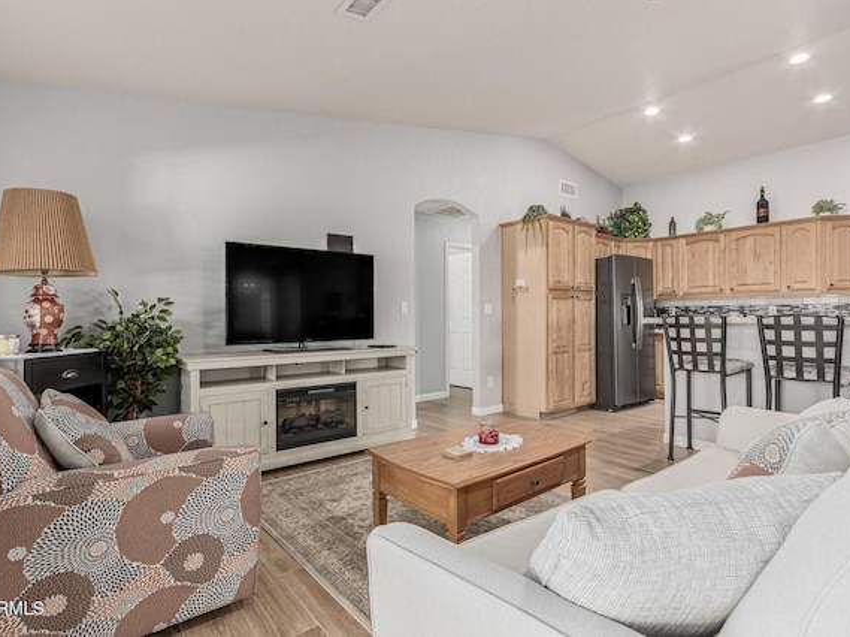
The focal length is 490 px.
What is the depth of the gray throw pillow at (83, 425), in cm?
164.0
